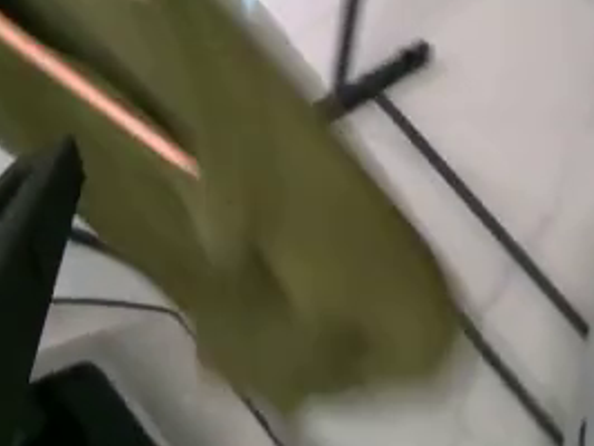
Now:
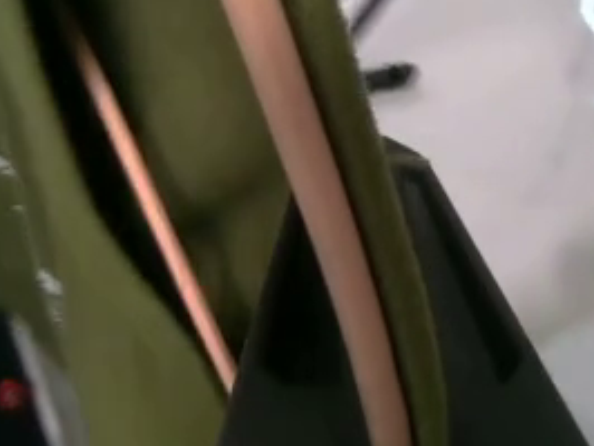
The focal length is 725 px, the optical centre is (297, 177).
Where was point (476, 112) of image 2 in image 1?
[503, 63]
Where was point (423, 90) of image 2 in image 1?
[443, 64]
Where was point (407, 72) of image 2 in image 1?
[422, 50]
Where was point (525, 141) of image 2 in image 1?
[562, 72]
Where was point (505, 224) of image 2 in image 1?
[573, 157]
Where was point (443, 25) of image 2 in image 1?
out of view
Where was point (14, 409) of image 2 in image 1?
out of view
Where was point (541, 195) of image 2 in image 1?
out of view
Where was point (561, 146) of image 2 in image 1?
out of view
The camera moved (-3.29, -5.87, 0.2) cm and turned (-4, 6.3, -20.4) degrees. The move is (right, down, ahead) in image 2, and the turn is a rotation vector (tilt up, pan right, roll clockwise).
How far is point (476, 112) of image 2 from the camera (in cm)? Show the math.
Match in image 1: (503, 63)
Lens distortion: small
With the camera's turn undone = (503, 63) rotated by (4, -6.3, 20.4) degrees = (457, 80)
Parallax in y = 80 − 112 = -32 px
Pixels from centre = 80 − 177 = -97 px
Depth = (focal length × move down − pixels from centre × move ahead) / parallax = (725 × (-5.87) − (-97) × 0.2) / (-32) = (-4255.75 − (-19.4)) / (-32) = -4236.35 / (-32) = 132.4 cm
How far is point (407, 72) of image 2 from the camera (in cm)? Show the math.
Match in image 1: (422, 50)
Lens distortion: small
With the camera's turn undone = (422, 50) rotated by (4, -6.3, 20.4) degrees = (389, 38)
Parallax in y = 38 − 72 = -34 px
Pixels from centre = 38 − 177 = -139 px
Depth = (focal length × move down − pixels from centre × move ahead) / parallax = (725 × (-5.87) − (-139) × 0.2) / (-34) = (-4255.75 − (-27.8)) / (-34) = -4227.95 / (-34) = 124.4 cm
